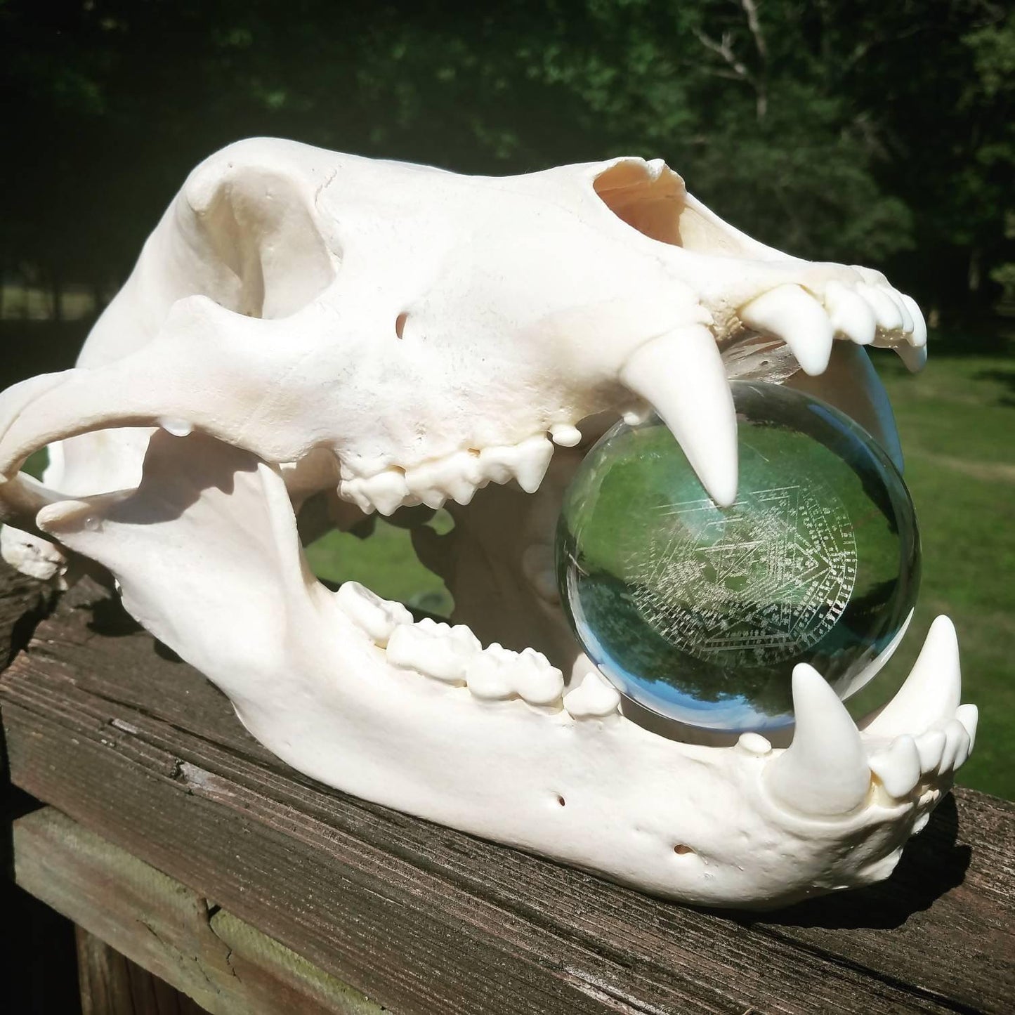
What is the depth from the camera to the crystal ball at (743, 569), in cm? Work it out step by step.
Opposite edges: (555, 558), (921, 558)
Physical size across the line of sight ≈ 7.8 cm
Apparent size = 921 - 555 = 366 px
Focal length ≈ 1110 px
Depth = focal length × physical size / apparent size = 1110 × 7.8 / 366 = 23.7 cm
